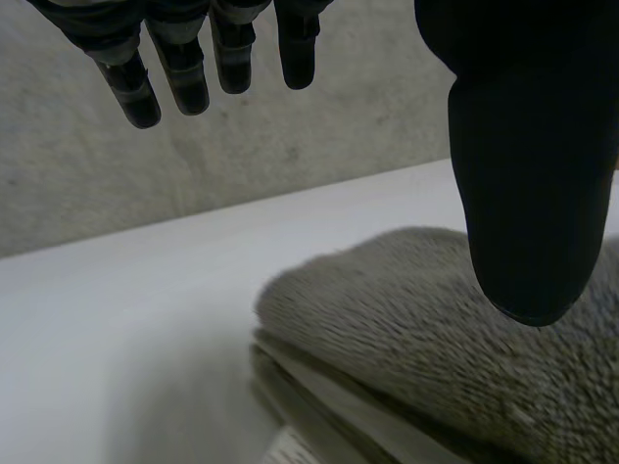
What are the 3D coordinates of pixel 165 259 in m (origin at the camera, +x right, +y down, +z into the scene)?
(-0.189, 0.037, 0.504)

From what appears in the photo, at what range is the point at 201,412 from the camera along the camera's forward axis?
0.965 feet

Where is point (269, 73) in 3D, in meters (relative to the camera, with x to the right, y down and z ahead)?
(-0.067, -0.266, 0.647)

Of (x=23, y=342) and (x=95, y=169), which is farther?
(x=95, y=169)

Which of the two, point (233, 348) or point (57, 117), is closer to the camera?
point (233, 348)

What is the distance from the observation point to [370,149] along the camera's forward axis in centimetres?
78.0

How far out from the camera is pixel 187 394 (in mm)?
309

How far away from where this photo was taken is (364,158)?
779mm

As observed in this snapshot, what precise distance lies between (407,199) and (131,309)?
0.47m

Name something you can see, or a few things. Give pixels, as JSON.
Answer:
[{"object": "towel", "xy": [429, 330]}]

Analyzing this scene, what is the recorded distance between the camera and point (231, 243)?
21.37 inches

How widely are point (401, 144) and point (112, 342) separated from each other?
659mm

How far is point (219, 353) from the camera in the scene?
1.145 feet

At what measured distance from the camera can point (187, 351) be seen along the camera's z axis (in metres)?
0.35

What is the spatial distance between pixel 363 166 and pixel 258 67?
0.928ft

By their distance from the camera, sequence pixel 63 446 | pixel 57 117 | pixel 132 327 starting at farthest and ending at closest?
1. pixel 57 117
2. pixel 132 327
3. pixel 63 446

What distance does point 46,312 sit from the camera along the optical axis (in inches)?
15.92

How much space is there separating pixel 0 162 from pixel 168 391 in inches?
16.52
